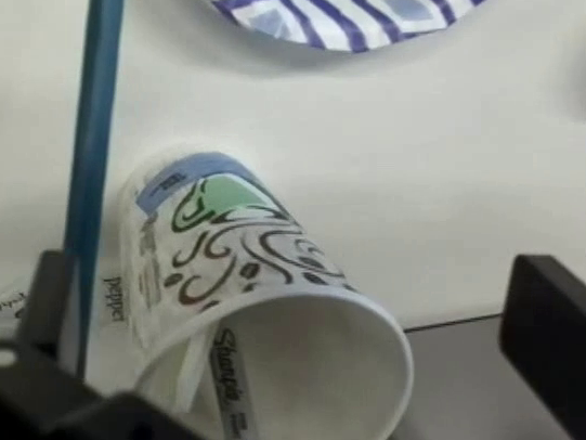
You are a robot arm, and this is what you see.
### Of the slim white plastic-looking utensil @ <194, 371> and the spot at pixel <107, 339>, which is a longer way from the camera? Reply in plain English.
Between the spot at pixel <107, 339> and the slim white plastic-looking utensil @ <194, 371>, the one that lies farther from the camera is the spot at pixel <107, 339>.

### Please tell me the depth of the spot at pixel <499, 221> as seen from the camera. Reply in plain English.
The spot at pixel <499, 221> is at a depth of 390 millimetres.

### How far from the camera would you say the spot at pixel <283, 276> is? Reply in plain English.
The camera sees the spot at pixel <283, 276> at a depth of 230 millimetres.

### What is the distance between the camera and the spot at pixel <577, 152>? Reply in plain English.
The image puts the spot at pixel <577, 152> at a depth of 382 millimetres.

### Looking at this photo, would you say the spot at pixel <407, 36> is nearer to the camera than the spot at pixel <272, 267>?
No

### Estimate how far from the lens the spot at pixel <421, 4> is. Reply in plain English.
The estimated depth of the spot at pixel <421, 4> from the camera is 276 millimetres.

